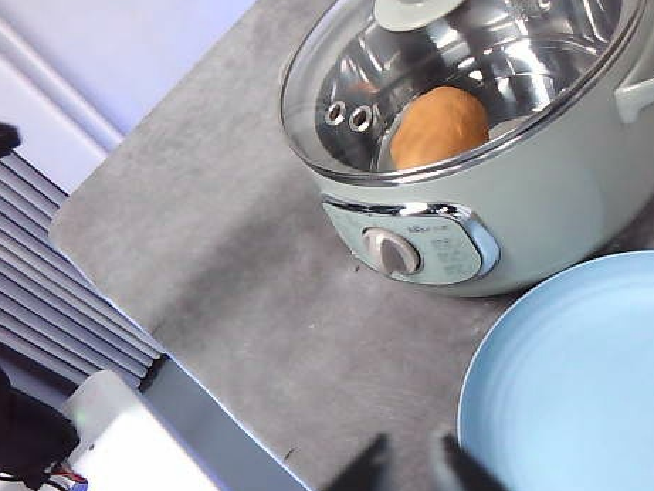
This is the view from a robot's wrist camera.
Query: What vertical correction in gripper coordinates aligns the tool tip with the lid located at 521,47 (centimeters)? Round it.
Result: up 9
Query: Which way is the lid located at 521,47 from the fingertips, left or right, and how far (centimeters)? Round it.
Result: right 8
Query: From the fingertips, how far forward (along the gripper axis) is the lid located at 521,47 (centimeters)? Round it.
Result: 40
